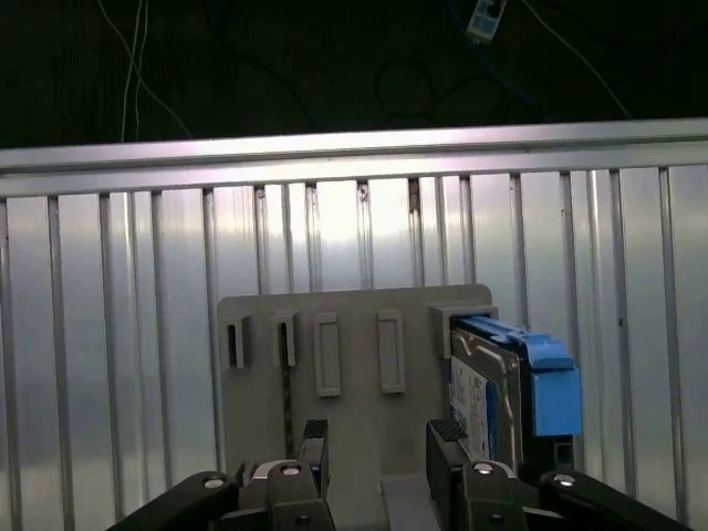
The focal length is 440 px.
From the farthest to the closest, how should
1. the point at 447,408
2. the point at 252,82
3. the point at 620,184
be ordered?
the point at 252,82
the point at 620,184
the point at 447,408

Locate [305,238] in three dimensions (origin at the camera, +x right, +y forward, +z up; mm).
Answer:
(-35, 338, 25)

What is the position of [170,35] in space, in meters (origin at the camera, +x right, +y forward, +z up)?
(-0.479, 1.154, 0.623)

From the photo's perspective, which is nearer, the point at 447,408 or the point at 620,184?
the point at 447,408

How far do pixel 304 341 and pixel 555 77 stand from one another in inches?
45.64

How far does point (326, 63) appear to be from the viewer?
1154 mm

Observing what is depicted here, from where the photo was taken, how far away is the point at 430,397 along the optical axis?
328 mm

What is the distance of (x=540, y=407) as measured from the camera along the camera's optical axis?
0.180 metres

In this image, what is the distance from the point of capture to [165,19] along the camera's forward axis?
1154 millimetres

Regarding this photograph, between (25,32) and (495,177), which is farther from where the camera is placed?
(25,32)

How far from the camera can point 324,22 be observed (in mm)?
1154

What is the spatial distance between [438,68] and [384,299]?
101.6 centimetres

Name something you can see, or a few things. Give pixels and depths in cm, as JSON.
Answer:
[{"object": "disk", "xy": [488, 398], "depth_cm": 22.4}, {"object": "tray", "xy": [354, 322], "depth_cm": 32.8}]

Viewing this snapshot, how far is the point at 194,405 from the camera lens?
1.100ft

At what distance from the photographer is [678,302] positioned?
0.342 metres

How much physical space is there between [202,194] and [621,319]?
13.45 inches

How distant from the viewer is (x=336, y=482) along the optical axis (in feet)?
1.074

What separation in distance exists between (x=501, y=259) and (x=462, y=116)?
0.923 metres
